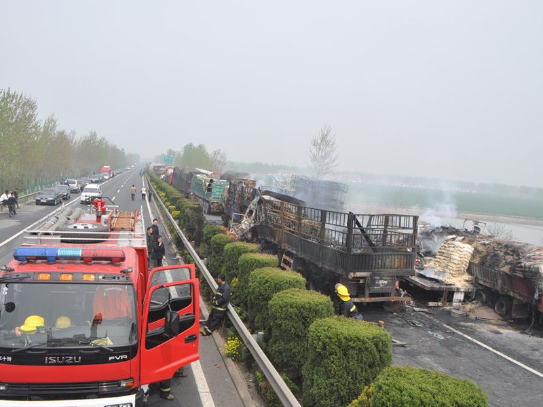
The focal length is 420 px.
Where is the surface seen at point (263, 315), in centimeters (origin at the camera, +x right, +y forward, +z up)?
(-16, 801, -211)

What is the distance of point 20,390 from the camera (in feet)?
14.7

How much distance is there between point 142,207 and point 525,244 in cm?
2643

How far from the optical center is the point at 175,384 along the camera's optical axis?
6711 millimetres

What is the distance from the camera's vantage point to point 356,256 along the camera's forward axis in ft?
36.9

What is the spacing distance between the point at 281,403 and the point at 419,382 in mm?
2347

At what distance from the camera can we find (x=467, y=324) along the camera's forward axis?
38.2ft

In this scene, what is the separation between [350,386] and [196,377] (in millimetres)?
2976

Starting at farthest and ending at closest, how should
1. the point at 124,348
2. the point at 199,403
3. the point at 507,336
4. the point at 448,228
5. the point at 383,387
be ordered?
the point at 448,228
the point at 507,336
the point at 199,403
the point at 124,348
the point at 383,387

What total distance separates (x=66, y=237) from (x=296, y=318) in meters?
3.78

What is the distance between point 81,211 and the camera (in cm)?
1142

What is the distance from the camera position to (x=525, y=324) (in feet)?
38.9

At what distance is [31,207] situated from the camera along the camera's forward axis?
107 ft

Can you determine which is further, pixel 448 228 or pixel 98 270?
pixel 448 228

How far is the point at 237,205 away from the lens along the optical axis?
23309mm

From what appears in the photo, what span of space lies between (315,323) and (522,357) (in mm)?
6338

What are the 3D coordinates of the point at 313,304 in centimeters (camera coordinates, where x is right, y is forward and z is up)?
(64, 646, -153)

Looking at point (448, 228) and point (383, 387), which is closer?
point (383, 387)

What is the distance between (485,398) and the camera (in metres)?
3.92

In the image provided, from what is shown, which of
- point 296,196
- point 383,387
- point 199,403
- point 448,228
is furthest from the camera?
point 296,196

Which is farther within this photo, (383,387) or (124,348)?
(124,348)

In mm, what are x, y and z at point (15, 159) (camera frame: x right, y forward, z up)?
(-23464, 38424, 4064)

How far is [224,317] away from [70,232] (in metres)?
3.93
